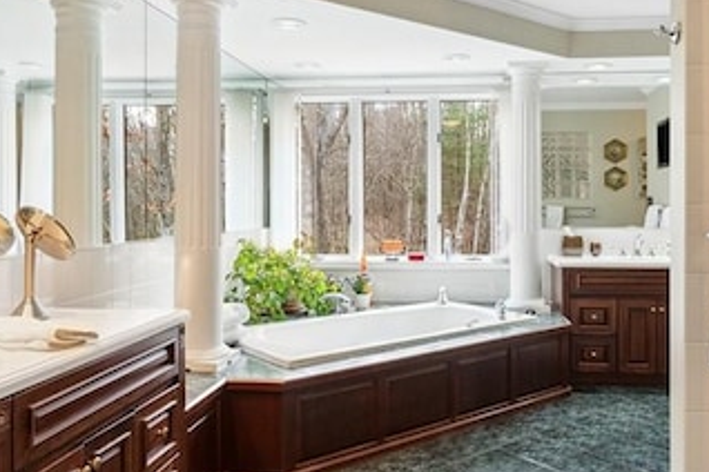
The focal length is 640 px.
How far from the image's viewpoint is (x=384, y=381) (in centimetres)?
332

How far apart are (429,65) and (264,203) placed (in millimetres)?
1721

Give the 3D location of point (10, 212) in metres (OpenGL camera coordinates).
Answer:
(-1.17, 0.09, -2.32)

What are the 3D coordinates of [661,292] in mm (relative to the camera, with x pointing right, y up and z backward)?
(2091, -377, -4174)

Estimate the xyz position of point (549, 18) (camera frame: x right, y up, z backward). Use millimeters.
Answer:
(1301, 1447, -3985)

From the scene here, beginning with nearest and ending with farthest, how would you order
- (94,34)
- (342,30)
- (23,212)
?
(23,212) → (94,34) → (342,30)

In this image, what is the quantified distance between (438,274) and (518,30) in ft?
6.68

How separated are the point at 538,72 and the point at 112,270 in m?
3.09

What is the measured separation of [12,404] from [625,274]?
372 centimetres

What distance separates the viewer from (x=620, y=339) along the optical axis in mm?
4260

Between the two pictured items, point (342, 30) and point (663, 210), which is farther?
point (663, 210)

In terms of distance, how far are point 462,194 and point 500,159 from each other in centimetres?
42

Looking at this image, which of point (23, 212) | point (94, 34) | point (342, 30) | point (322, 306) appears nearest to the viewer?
point (23, 212)

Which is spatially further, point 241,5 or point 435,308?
point 435,308

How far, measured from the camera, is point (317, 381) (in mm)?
3089

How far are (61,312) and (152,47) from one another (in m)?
1.39

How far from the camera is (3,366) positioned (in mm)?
1754

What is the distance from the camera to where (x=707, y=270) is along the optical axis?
182 centimetres

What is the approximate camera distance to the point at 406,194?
17.1ft

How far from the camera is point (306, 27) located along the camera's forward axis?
3464 mm

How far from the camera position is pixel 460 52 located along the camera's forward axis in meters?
4.03

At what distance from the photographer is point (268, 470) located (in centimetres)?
302

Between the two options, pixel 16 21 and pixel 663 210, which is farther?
pixel 663 210
